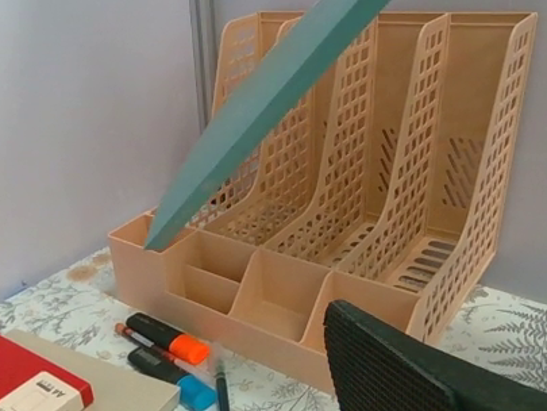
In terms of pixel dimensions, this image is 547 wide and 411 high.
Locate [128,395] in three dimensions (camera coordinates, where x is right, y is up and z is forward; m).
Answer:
(-0.130, -0.171, 0.502)

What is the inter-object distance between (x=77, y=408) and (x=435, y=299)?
1.105ft

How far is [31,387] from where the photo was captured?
1.580ft

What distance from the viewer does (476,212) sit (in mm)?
622

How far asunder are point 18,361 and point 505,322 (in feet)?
1.60

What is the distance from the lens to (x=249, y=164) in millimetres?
841

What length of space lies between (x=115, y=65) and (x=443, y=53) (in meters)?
0.39

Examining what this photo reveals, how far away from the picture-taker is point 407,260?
72.9cm

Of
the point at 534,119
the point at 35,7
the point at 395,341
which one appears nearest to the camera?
the point at 395,341

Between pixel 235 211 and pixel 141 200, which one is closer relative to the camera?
pixel 235 211

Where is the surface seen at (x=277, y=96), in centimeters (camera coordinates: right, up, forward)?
(0.1, 7.5, 41.7)

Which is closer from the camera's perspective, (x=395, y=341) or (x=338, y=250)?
(x=395, y=341)

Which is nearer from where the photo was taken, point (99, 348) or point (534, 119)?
point (99, 348)

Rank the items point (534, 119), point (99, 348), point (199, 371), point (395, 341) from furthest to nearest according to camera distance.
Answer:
point (534, 119) → point (99, 348) → point (199, 371) → point (395, 341)

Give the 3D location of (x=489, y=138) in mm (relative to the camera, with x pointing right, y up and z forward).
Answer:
(198, 62, 597)

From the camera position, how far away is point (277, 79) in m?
0.43

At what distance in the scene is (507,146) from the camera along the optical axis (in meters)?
0.67

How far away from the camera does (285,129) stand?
75.5cm

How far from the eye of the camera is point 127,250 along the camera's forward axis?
0.62m

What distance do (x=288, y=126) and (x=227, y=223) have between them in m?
0.16

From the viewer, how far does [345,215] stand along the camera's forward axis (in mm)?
767

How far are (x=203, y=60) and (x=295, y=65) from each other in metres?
0.49

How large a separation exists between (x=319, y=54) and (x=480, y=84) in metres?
0.33
